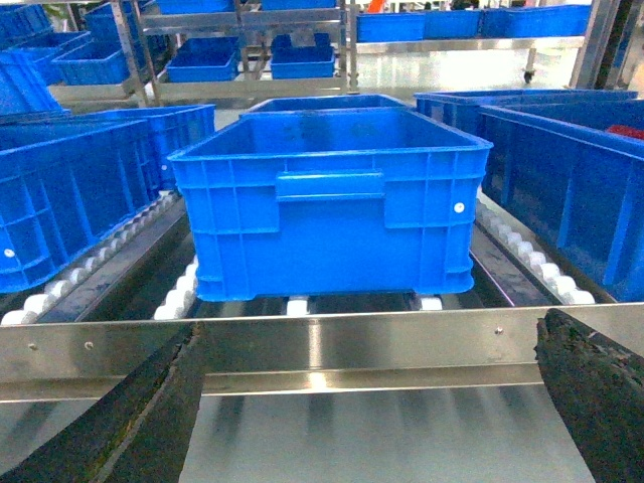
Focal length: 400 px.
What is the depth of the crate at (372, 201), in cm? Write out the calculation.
Physical size ≈ 29.4 cm
Edge pixels: (187, 208), (475, 198)
Apparent size = √((475 − 187)² + (208 − 198)²) = 288 px
Depth = focal length × physical size ÷ apparent size = 400 × 29.4 ÷ 288 = 40.8 cm
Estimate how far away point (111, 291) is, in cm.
47.6
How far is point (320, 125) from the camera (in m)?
0.78
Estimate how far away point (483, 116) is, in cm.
78.3
